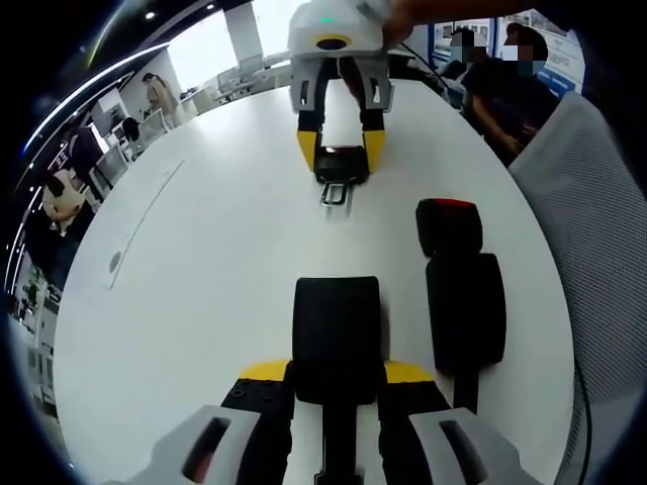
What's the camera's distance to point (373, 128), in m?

0.185 m.

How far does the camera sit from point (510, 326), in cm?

12.4 cm.

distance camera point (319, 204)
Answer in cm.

20.4 cm.

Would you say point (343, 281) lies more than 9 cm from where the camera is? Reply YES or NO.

YES.

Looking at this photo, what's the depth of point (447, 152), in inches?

9.4 in.

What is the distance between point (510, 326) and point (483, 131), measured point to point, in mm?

934 mm.

